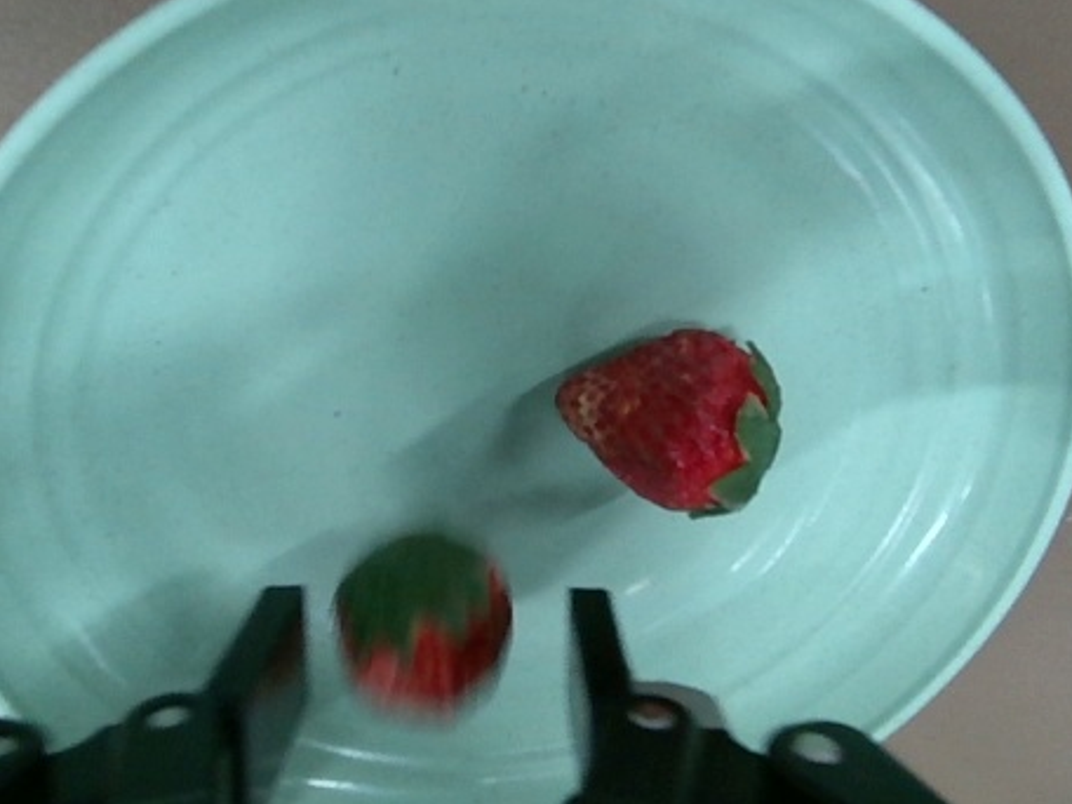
width of the strawberry at pixel (675, 412) more than 6cm?
A: Yes
B: No
Answer: B
In relation to the strawberry at pixel (675, 412), is the pale mint plate at pixel (257, 299) right or left in the image?
A: right
B: left
Answer: B
